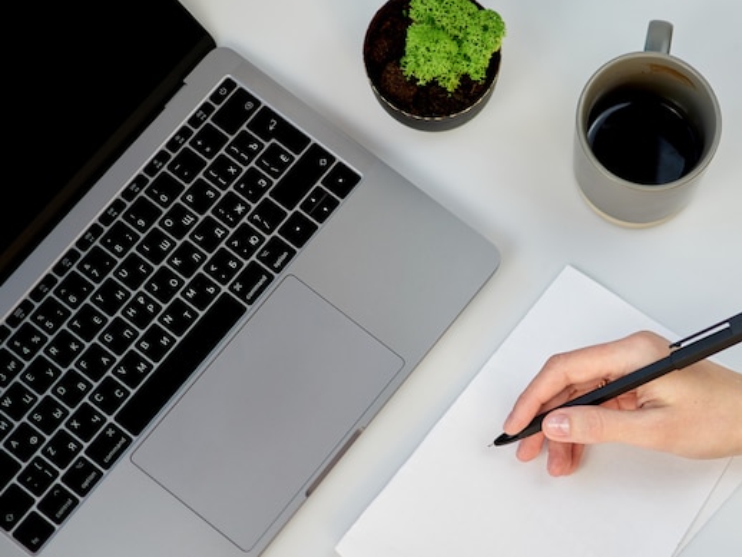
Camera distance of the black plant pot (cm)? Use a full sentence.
The distance between the lens and the black plant pot is 81.5 cm.
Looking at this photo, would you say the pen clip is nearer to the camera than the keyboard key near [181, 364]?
Yep.
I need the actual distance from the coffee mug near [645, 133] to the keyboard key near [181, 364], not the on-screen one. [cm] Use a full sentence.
The straight-line distance between the coffee mug near [645, 133] and the keyboard key near [181, 364] is 28.1 cm.
